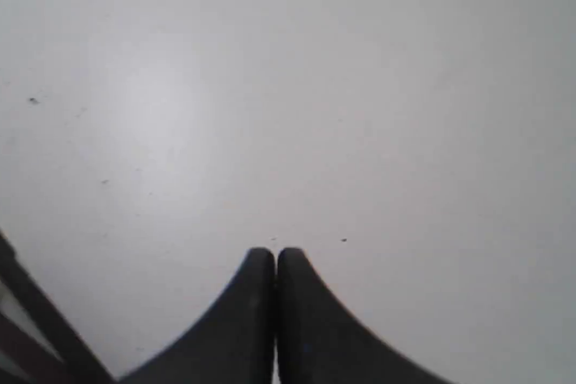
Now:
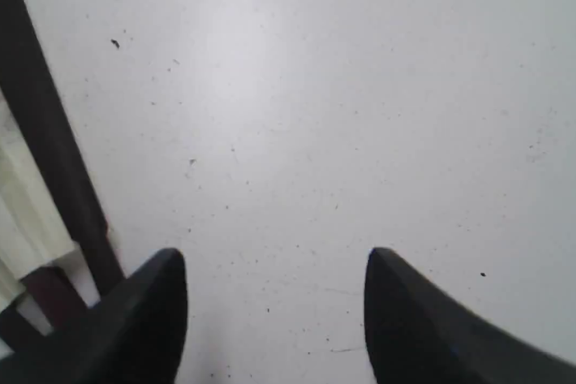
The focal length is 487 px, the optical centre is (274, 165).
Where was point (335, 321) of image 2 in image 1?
hidden
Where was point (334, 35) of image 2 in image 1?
[210, 74]
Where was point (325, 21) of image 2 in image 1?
[202, 64]
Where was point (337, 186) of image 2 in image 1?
[225, 187]
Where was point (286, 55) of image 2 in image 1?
[173, 92]
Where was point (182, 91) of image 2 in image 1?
[90, 129]
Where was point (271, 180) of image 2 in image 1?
[170, 190]
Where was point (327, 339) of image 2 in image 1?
hidden
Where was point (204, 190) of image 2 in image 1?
[115, 205]
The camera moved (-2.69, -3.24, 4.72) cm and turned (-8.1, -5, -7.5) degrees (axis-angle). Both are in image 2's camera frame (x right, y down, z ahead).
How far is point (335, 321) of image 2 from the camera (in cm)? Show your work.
Match in image 1: hidden, so can't triangulate
Depth by eye ≈ 18.1 cm
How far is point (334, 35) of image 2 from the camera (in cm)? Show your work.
Match in image 1: (210, 74)
Lens distortion: small
Without the rotation = (210, 74) rotated by (8.1, 5, 7.5) degrees = (269, -4)
Shift in x = 269 - 334 = -65 px
Pixels from centre = 269 - 274 = -5 px
Depth = (focal length · move right - pixels from centre · move ahead) / shift = (487 · (-2.69) - (-5) · 4.72) / (-65) = (-1310.03 - (-23.6)) / (-65) = -1286.43 / (-65) = 19.8 cm
